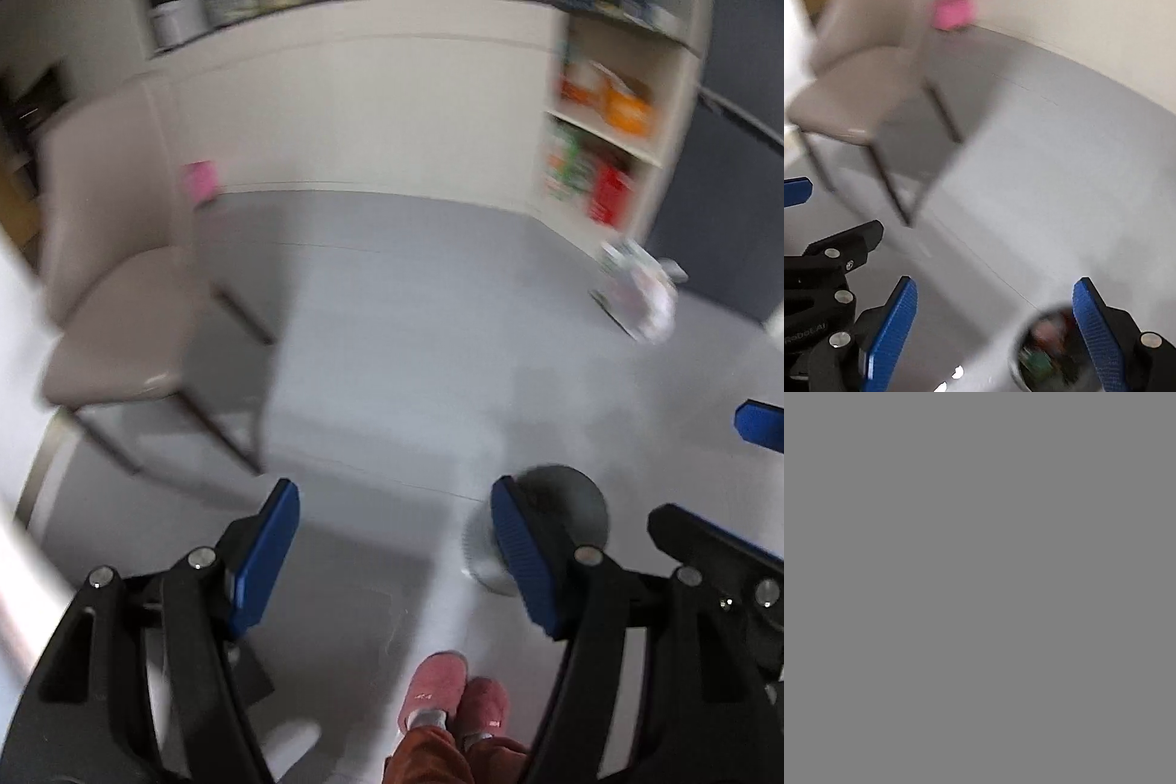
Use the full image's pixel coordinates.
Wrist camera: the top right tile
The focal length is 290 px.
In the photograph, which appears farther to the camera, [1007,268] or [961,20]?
[961,20]

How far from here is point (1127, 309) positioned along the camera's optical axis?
2.564ft

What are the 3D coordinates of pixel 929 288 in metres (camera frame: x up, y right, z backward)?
(-0.291, -0.160, -0.888)

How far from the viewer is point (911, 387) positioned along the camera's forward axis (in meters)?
0.72

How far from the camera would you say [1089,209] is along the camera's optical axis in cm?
99.0

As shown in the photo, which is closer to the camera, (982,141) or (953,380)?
(953,380)

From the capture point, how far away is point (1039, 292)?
0.85m

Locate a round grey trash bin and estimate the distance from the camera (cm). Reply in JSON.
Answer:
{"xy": [1055, 362], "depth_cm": 62.9}

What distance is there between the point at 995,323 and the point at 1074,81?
1.24 meters

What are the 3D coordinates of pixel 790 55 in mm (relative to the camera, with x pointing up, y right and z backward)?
(683, -919, -1081)

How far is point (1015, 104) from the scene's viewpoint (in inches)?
52.63

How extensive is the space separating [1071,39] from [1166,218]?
1115 millimetres

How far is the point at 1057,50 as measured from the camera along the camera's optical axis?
5.162ft

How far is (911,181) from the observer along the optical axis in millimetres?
1132

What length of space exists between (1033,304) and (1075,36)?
1.40 metres

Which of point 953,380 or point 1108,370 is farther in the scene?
point 953,380

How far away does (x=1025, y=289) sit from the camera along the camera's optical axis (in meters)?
0.86

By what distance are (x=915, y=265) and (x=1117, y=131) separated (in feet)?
3.31
